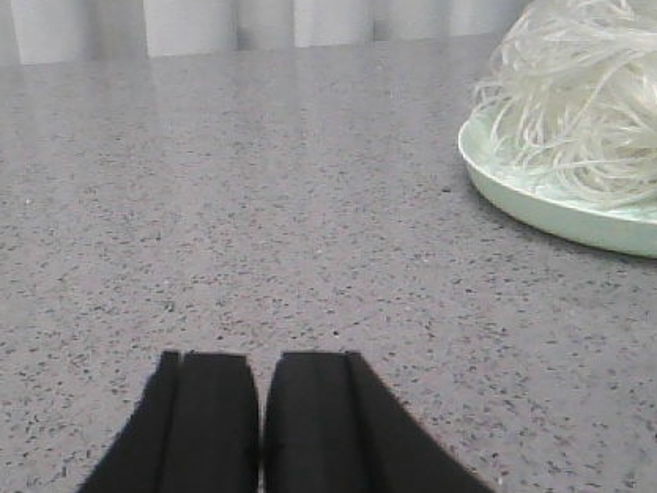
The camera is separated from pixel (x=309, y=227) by 35.0 centimeters.
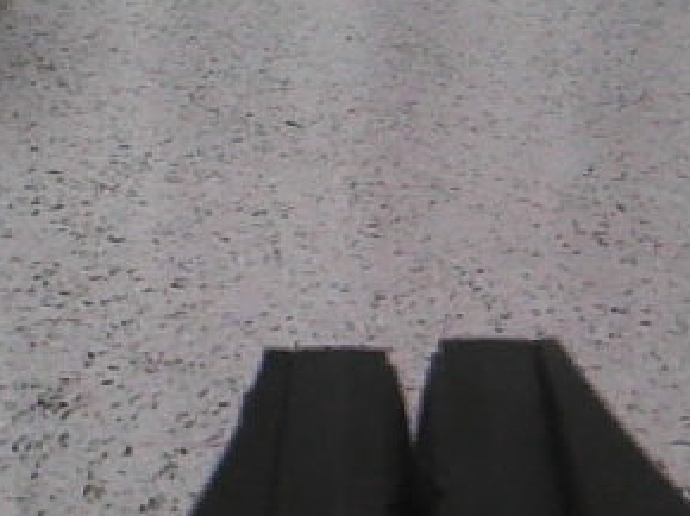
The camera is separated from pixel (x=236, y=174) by 32.6 centimeters.
